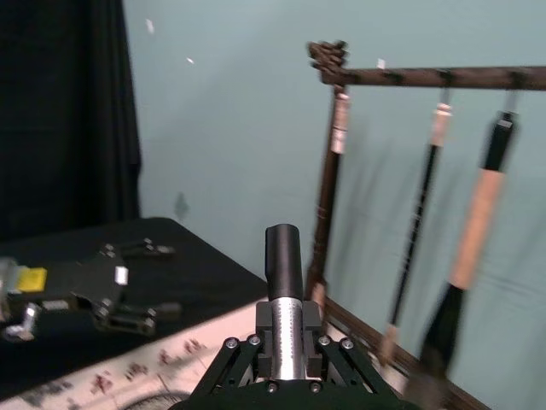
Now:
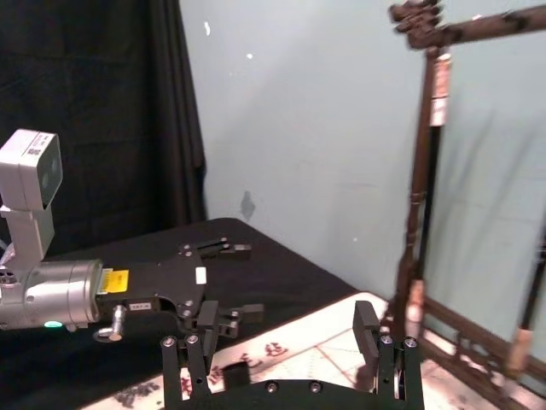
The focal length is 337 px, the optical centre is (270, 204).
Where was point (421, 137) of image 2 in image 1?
[327, 160]
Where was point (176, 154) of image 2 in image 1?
[110, 149]
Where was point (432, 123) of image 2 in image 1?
[334, 149]
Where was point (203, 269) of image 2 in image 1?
[124, 269]
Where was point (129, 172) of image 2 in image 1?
[56, 164]
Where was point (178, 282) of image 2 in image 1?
[97, 281]
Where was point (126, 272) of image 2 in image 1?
[43, 270]
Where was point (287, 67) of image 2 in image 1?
[225, 77]
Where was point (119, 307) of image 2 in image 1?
[32, 305]
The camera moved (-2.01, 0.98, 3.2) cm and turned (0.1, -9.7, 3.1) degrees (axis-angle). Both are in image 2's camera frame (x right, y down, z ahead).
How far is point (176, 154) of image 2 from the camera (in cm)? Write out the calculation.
In image 1: (110, 149)
Lens distortion: small
Corrected for the turn = (110, 149) rotated by (-0.1, 9.7, -3.1) degrees = (173, 160)
Parallax in y = 160 - 154 = 6 px, too small to triangulate
Depth by eye ≈ 84.8 cm
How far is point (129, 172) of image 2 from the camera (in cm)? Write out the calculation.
In image 1: (56, 164)
Lens distortion: small
Corrected for the turn = (56, 164) rotated by (-0.1, 9.7, -3.1) degrees = (127, 177)
Parallax in y = 177 - 172 = 5 px, too small to triangulate
Depth by eye ≈ 86.1 cm
